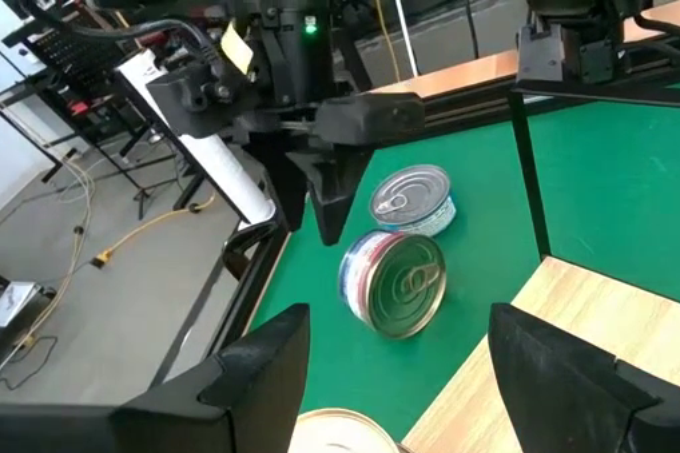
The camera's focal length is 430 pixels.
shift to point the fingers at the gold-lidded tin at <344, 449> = left: 0.8 inches, down: 3.6 inches
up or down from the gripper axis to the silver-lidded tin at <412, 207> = down
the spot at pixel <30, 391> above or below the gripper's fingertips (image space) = below
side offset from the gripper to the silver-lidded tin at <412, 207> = right: 1.3 inches
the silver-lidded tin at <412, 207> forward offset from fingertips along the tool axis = 12.1 inches
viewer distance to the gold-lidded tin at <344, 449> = 7.4 inches
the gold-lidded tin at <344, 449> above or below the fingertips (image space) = below
